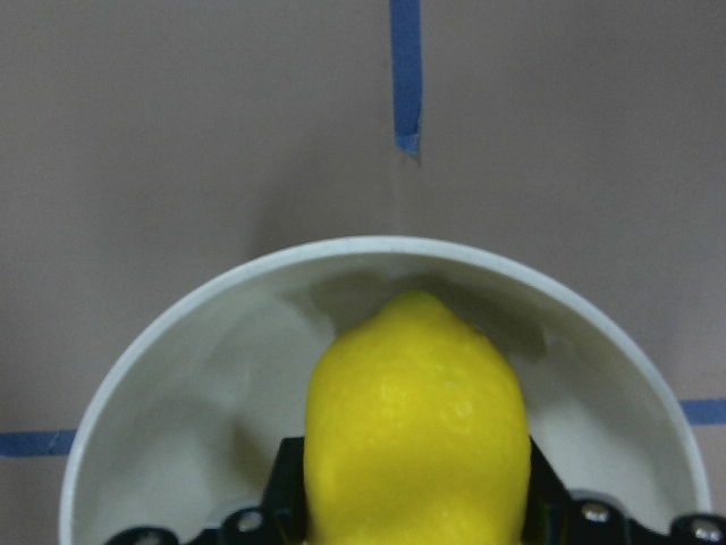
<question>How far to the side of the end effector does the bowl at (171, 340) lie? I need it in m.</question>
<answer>0.058 left</answer>
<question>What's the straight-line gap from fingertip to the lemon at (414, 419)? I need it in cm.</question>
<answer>3.7</answer>
